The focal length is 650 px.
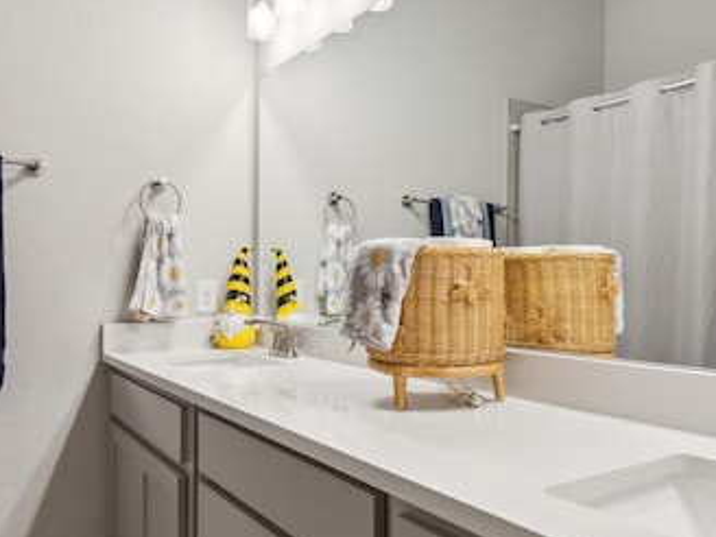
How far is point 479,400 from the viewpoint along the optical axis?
1.22 metres

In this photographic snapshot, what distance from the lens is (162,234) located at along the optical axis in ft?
6.74

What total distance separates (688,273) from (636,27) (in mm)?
432

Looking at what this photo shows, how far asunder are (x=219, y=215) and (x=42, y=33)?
75 cm

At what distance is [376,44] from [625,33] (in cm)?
83

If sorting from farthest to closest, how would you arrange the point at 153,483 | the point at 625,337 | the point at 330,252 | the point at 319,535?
the point at 330,252 > the point at 153,483 > the point at 625,337 > the point at 319,535

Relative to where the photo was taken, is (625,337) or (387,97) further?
(387,97)

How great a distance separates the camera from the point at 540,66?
1304 millimetres

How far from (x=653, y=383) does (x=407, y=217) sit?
0.76 m

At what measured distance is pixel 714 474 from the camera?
813 mm

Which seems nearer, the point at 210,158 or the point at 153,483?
the point at 153,483

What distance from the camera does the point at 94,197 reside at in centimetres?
202

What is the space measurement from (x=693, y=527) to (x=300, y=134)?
1.65 metres

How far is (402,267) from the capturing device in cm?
115

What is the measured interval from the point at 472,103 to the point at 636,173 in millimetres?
457

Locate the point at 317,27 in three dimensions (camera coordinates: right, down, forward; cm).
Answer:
(-12, -75, 206)

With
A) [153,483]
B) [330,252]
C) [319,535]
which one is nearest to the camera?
[319,535]

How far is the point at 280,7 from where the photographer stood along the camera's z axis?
2142 mm

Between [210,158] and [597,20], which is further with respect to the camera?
[210,158]

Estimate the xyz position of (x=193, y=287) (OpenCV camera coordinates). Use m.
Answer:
(-0.55, 0.06, 2.21)

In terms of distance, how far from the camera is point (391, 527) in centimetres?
78

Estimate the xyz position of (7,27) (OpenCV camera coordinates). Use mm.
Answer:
(-1008, -694, 1911)

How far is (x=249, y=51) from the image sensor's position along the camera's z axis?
235cm
